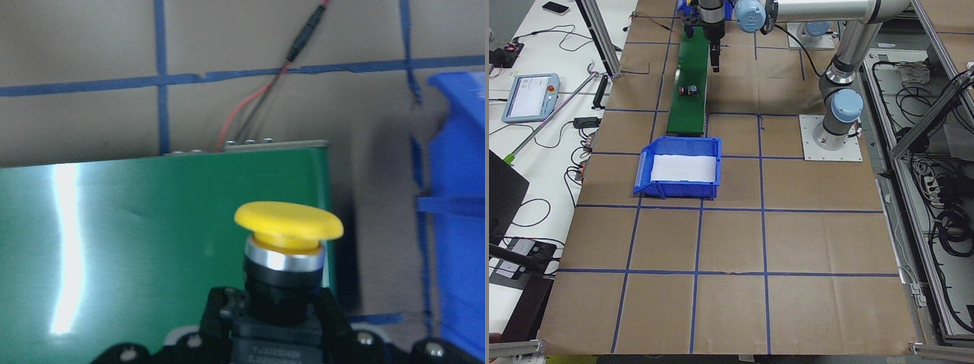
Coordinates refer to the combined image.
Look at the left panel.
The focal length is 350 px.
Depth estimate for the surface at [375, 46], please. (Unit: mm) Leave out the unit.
339
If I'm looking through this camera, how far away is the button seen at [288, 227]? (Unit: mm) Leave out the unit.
132
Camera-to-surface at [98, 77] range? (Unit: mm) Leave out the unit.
340
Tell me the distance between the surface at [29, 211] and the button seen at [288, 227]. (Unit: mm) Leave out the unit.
221
